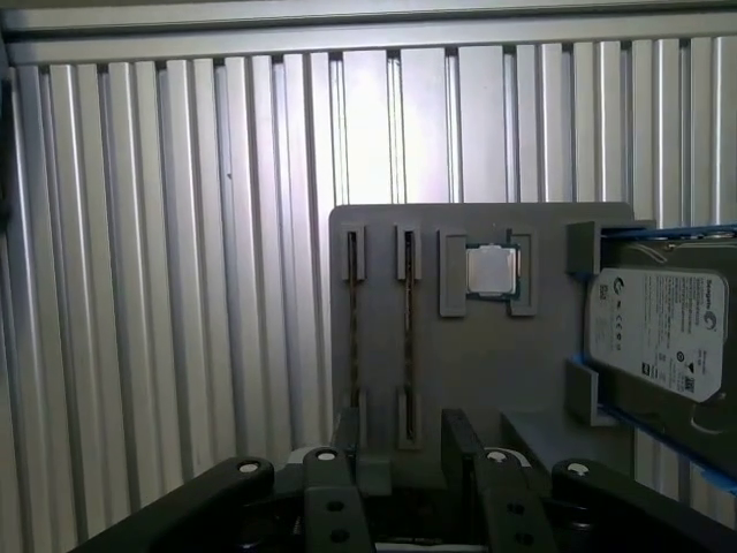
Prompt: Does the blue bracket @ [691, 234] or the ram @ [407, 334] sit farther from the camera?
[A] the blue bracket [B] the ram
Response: [B]

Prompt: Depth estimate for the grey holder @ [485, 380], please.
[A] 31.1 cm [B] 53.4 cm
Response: [A]

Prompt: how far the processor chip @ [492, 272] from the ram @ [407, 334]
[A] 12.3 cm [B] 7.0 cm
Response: [B]

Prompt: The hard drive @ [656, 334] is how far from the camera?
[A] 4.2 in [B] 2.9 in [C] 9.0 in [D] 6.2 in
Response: [C]

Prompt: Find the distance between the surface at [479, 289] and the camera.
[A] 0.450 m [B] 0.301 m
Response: [B]

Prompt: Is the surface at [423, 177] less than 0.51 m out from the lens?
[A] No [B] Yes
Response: [B]

